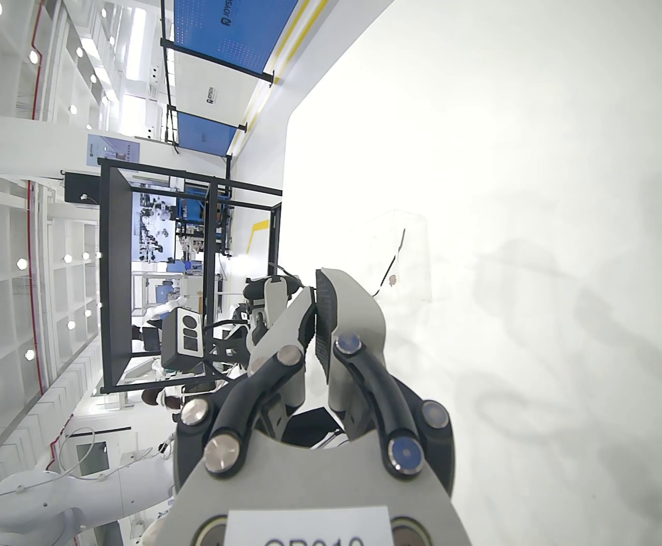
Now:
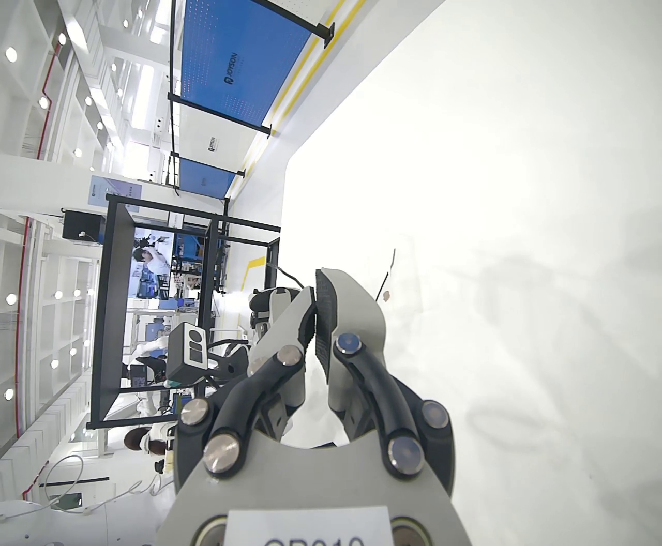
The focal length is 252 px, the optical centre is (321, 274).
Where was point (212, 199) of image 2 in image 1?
[213, 156]
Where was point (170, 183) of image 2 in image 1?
[170, 139]
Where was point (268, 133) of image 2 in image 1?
[270, 81]
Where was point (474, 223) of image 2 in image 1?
[500, 208]
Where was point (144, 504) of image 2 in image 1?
[155, 468]
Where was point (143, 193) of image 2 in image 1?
[141, 151]
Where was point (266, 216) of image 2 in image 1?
[269, 177]
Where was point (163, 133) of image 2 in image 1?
[159, 83]
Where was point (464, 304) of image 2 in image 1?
[479, 301]
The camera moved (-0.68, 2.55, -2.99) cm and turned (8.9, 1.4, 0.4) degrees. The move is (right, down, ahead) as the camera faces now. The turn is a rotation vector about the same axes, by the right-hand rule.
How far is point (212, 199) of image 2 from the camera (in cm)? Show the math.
Match in image 1: (213, 156)
Lens distortion: small
With the camera's turn undone = (213, 156) rotated by (-8.9, -1.4, -0.4) degrees = (211, 201)
Disparity in y = 201 - 199 = 2 px, too small to triangulate
Depth ≈ 472.5 cm
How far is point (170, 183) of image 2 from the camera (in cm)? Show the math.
Match in image 1: (170, 139)
Lens distortion: too large to triangulate
Depth ≈ 452.0 cm
